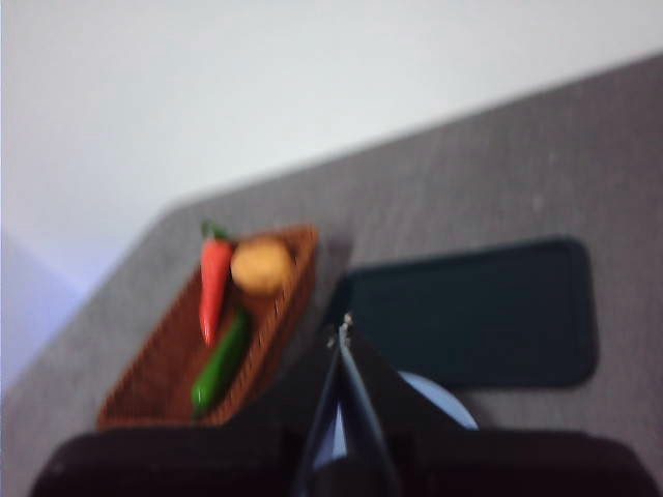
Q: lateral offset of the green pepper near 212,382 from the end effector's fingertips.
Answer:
133 mm to the left.
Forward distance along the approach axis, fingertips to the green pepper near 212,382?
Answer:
294 mm.
